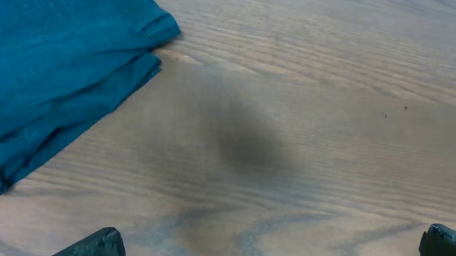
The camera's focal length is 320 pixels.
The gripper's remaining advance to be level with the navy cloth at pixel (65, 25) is 30.9cm.
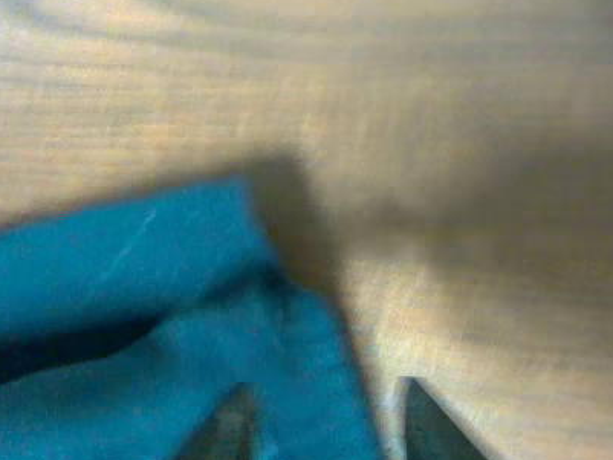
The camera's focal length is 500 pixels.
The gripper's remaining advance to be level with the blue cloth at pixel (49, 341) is 9.8cm.
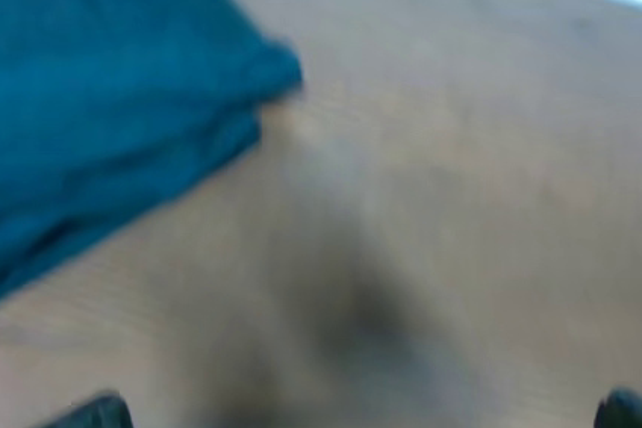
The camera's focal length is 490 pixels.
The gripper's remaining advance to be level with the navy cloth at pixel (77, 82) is 23.5cm.
